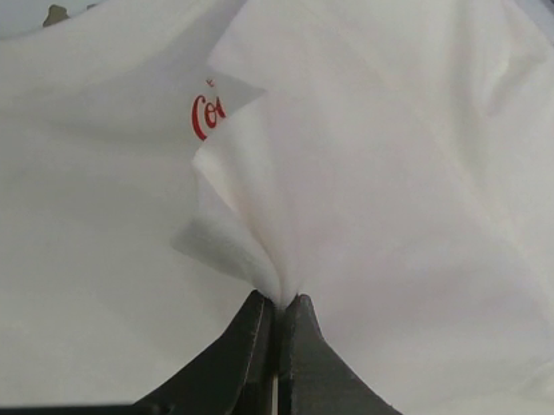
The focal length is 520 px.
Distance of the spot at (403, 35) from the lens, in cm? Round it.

22cm.

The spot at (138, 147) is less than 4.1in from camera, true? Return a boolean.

False

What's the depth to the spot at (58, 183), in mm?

236mm.

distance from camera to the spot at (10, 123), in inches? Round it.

9in.

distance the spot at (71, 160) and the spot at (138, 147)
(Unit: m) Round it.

0.03m.

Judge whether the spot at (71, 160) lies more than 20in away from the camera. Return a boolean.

False

